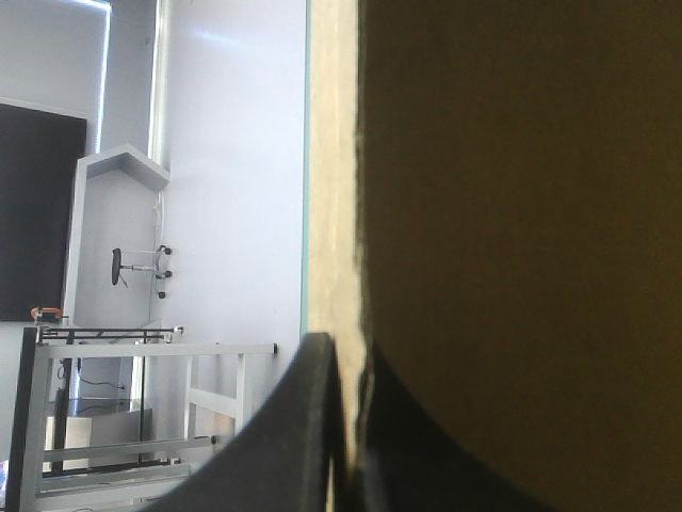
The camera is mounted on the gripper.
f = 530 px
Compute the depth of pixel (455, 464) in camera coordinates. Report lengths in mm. 68 mm
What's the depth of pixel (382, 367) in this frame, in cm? 9.6 cm
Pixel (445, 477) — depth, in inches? 2.6 in
